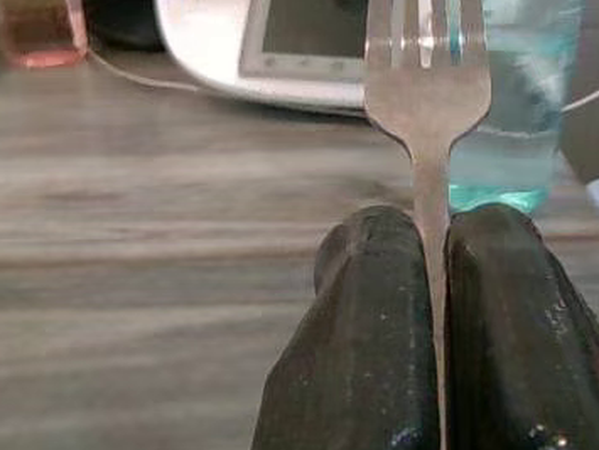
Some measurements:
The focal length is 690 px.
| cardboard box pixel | Not visible |
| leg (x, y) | No leg in this image |
| camera-to-fork distance | 121 mm |
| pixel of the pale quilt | Not in frame |
